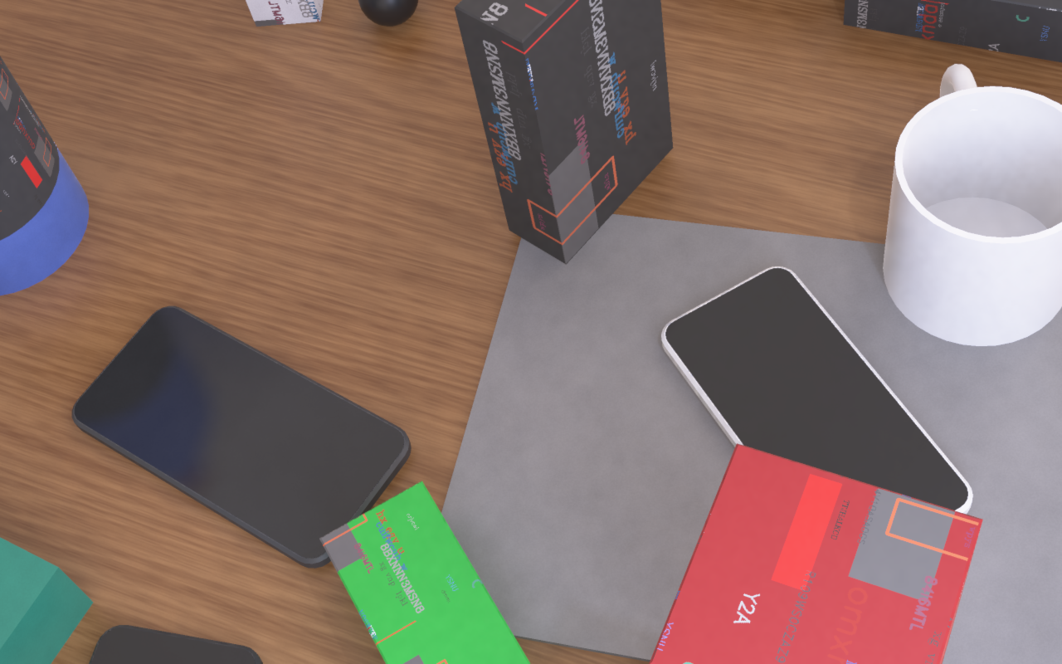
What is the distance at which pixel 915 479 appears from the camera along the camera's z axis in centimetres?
64.1

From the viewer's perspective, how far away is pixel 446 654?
1.952 feet

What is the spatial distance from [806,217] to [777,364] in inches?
3.68

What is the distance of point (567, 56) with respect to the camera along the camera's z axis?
637mm

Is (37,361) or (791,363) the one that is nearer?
(791,363)

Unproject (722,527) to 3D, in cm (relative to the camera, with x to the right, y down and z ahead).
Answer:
(5.5, 5.6, 42.8)

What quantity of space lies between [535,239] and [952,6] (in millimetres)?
245

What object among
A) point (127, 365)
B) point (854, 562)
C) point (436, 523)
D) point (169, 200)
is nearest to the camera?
point (854, 562)

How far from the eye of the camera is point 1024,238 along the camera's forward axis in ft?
2.012

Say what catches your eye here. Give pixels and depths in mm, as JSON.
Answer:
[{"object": "phone", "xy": [241, 433], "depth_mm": 702}]

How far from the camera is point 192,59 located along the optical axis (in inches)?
33.49

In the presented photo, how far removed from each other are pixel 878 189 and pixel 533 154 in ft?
0.604

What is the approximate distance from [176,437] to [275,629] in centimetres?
11.0

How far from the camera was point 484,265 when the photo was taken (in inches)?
29.36

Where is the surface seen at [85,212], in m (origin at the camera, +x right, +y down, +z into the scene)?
(-0.237, -0.064, 0.794)

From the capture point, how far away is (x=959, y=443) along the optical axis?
656 millimetres

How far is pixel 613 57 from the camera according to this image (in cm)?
66.9

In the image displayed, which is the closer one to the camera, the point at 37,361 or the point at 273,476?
the point at 273,476
